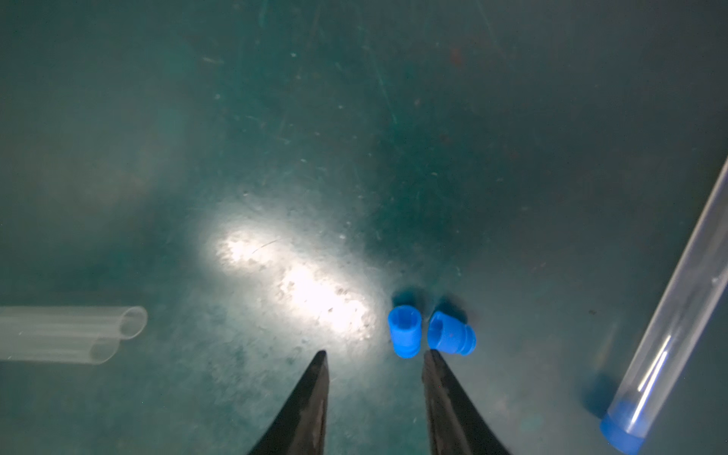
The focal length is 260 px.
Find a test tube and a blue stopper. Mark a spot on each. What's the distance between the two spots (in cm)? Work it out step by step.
Test tube: pixel (668, 353), depth ≈ 12.5 cm
Blue stopper: pixel (451, 335), depth ≈ 12.1 cm
Difference across the image ≈ 10.8 cm
Depth difference = 12.5 − 12.1 = 0.4 cm
Total distance = √(difference across the image² + depth difference²) = √(10.8² + 0.4²) = 10.8 cm
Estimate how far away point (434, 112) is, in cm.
10.9
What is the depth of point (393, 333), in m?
0.124
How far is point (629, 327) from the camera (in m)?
0.126
